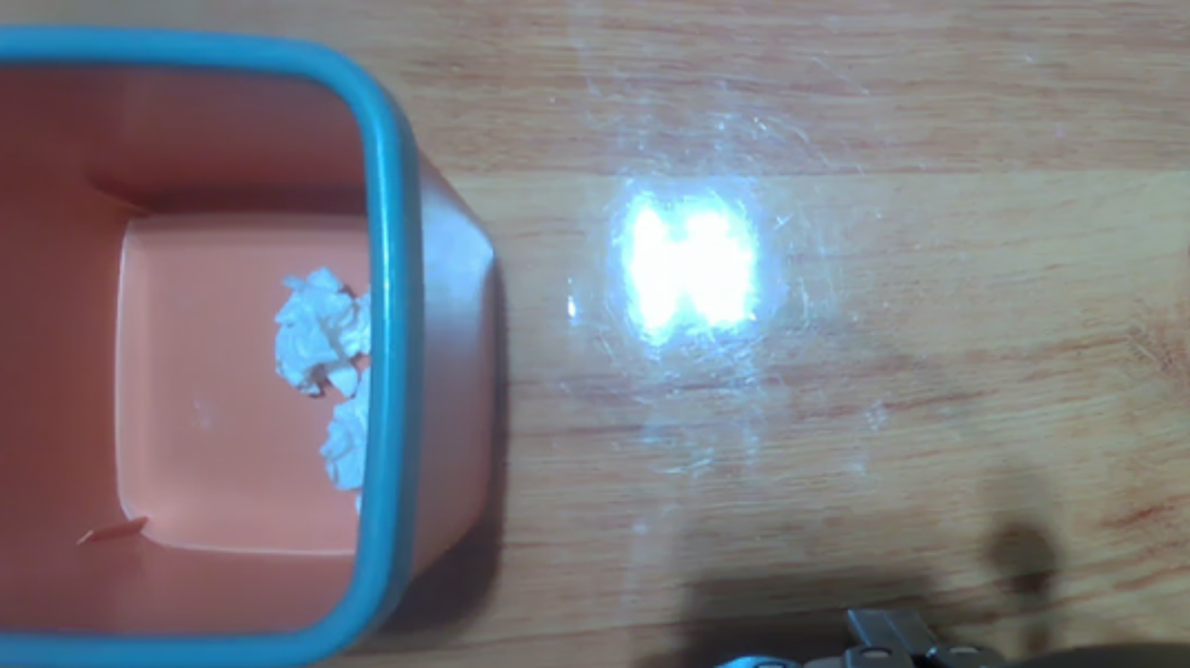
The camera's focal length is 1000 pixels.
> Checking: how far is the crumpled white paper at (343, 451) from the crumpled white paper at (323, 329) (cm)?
4.6 cm
